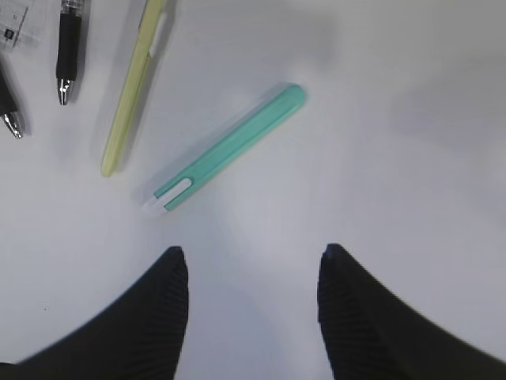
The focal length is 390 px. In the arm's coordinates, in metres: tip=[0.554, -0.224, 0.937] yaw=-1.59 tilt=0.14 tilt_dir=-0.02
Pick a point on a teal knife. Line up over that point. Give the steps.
Teal knife: at (228, 146)
Spot straight below the gripper: (246, 152)
Offset right in the image ≈ -0.011 m
Offset up in the image ≈ 0.006 m
Image right, in the arm's axes = (cos(yaw), sin(yaw)) = (cos(-1.59), sin(-1.59)) = (-0.019, -1.000)
Image up, in the arm's axes = (-sin(yaw), cos(yaw)) = (1.000, -0.019)
Move = offset right × image right + offset up × image up = -0.011 × (-0.019, -1.000) + 0.006 × (1.000, -0.019) = (0.006, 0.011) m
Target = tip + move = (0.554, -0.224) + (0.006, 0.011) = (0.560, -0.213) m
Length of the move = √(0.006² + 0.011²) = 0.013 m
Lined up to begin with (within 0.02 m)? 0.013 < 0.02, so yes
